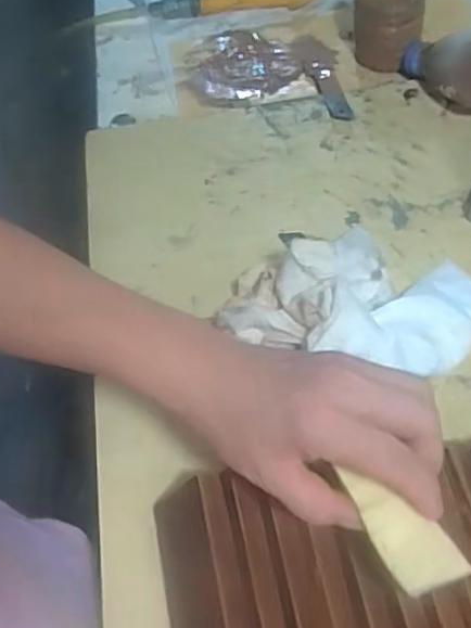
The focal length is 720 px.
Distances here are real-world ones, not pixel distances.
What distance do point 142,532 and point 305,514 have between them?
0.156 meters

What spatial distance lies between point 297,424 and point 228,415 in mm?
37

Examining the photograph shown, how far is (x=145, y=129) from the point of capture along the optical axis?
66.3cm

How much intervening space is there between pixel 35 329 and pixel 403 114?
0.397 meters

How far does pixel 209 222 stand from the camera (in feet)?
1.957

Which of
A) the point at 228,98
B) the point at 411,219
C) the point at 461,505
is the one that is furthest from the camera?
the point at 228,98

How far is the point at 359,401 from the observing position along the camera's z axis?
35.1 cm

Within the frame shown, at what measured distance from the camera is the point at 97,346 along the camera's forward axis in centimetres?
38.1

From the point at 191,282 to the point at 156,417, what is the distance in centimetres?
12.2

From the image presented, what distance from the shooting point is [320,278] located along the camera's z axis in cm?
49.4

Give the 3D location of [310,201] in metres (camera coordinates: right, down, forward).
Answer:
(0.063, -0.095, 0.597)

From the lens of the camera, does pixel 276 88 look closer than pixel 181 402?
No

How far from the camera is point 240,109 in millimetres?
660

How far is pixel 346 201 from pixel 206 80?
207 millimetres

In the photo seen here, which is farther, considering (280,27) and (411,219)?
(280,27)

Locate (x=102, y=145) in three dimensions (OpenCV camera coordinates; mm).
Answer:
(-122, -155, 660)

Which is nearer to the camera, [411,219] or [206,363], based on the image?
[206,363]

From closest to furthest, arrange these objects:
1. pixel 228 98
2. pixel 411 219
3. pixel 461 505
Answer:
pixel 461 505, pixel 411 219, pixel 228 98

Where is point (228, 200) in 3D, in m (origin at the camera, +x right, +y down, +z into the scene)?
(-0.006, -0.097, 0.607)

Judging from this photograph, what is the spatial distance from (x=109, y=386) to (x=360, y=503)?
21.3 cm

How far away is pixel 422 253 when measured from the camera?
562mm

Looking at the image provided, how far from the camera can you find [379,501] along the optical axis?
0.368 metres

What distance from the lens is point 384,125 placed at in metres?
0.623
